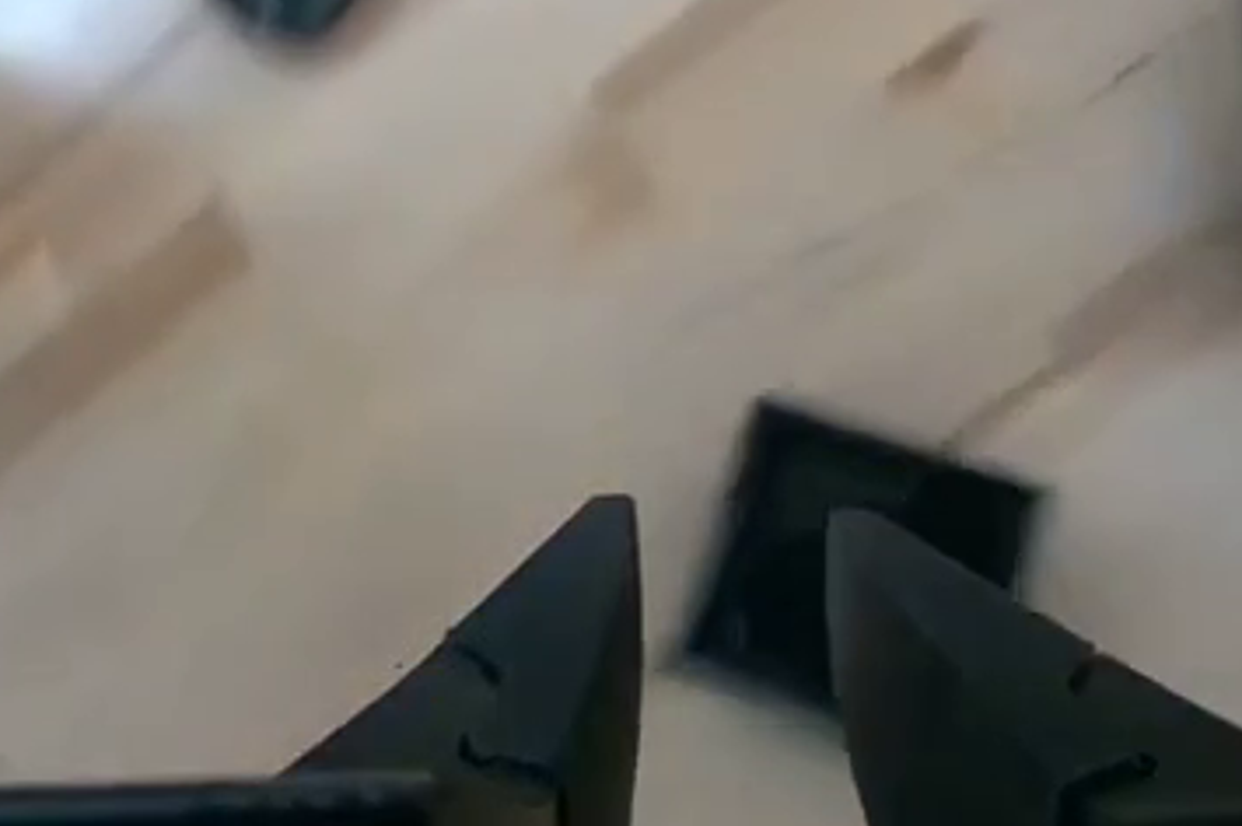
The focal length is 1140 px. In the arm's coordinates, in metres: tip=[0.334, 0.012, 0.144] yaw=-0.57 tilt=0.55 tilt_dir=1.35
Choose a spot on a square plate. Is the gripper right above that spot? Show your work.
Square plate: at (806, 502)
Spot straight below the gripper: (818, 547)
Error right in the picture: about -0.002 m
Error up in the picture: about 0.008 m
Picture right, in the arm's axes = (cos(yaw), sin(yaw)) = (cos(-0.57), sin(-0.57)) = (0.842, -0.540)
Picture up, in the arm's axes = (-sin(yaw), cos(yaw)) = (0.540, 0.842)
Move = error right * picture right + error up * picture up = -0.002 * (0.842, -0.540) + 0.008 * (0.540, 0.842) = (0.003, 0.008) m
New position = tip + move = (0.334, 0.012) + (0.003, 0.008) = (0.337, 0.020) m
Distance to move = sqrt(0.003^2 + 0.008^2) = 0.009 m
Lined up (within 0.02 m)? 0.009 < 0.02, so yes
